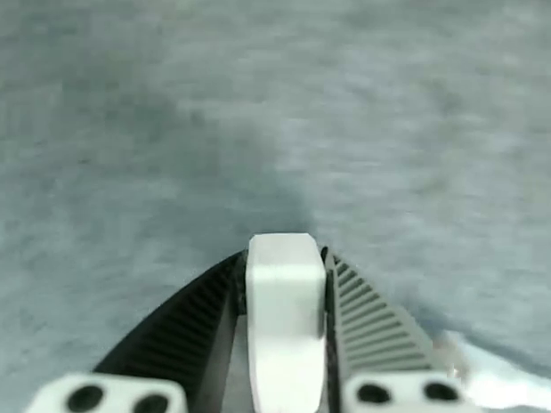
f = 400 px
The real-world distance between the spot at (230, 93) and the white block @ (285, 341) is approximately 74 mm.
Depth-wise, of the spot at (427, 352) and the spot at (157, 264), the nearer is the spot at (427, 352).
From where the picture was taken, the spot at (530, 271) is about 122 mm away.
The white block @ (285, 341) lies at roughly 116 mm from the camera.
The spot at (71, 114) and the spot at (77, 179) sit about 21 mm from each other.
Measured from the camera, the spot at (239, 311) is 119 mm away.
